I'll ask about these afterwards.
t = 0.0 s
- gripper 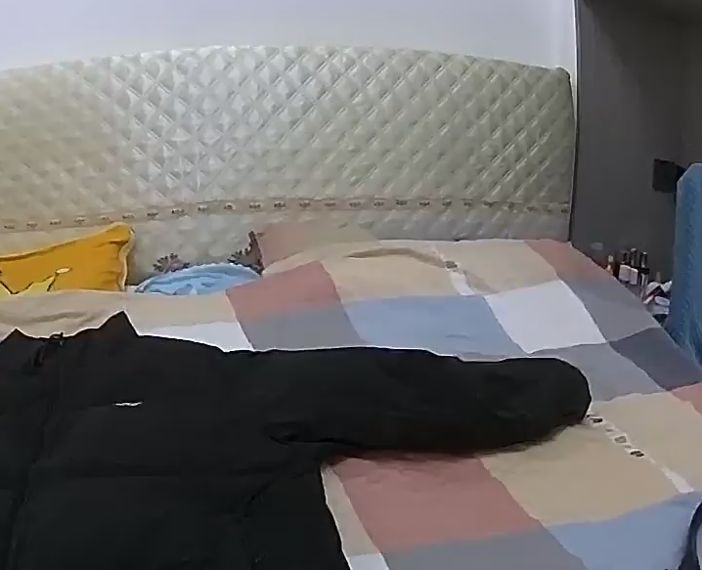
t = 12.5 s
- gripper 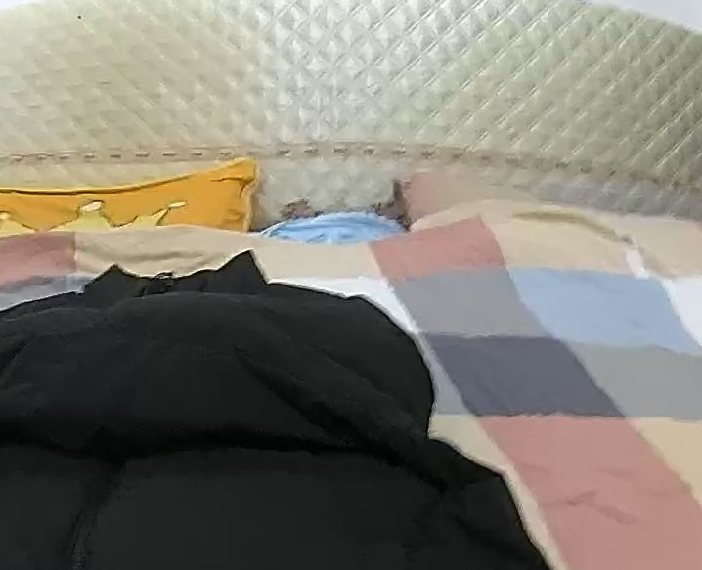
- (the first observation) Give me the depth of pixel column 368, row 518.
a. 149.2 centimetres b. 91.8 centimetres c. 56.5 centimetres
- c. 56.5 centimetres
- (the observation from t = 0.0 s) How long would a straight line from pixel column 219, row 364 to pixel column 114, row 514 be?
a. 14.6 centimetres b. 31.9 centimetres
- b. 31.9 centimetres
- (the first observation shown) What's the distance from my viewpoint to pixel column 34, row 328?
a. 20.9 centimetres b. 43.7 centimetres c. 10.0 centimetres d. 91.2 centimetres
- d. 91.2 centimetres
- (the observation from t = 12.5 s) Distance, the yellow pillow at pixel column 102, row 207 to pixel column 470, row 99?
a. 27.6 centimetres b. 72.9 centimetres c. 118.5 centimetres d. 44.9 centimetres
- b. 72.9 centimetres
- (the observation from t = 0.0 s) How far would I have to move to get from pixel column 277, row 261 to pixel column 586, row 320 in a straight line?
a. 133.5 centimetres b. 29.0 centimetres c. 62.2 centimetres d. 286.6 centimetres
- c. 62.2 centimetres
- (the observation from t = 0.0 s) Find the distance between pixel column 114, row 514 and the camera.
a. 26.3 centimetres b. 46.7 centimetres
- b. 46.7 centimetres
